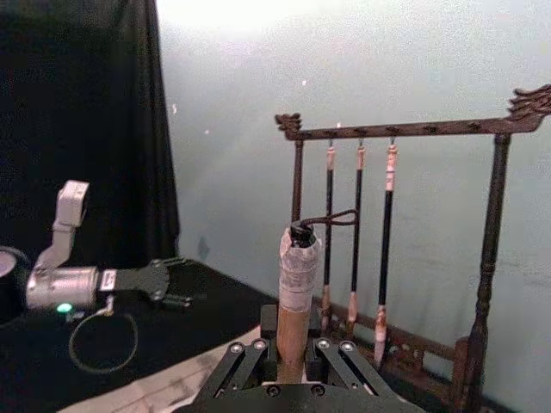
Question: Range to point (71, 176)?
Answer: 94.3 cm

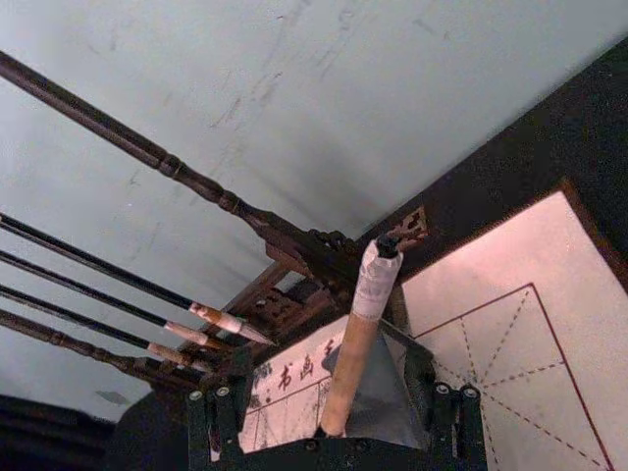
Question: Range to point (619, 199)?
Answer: 21.4 cm

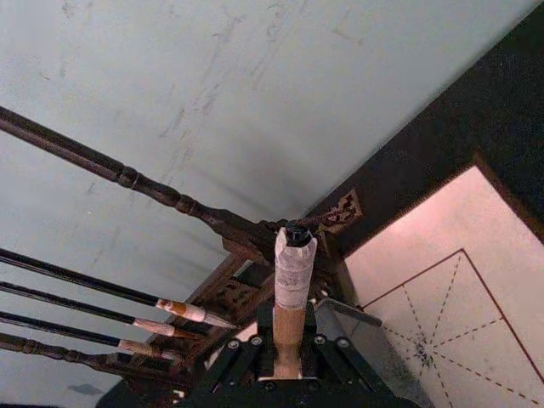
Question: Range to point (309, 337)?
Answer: 15.1 cm

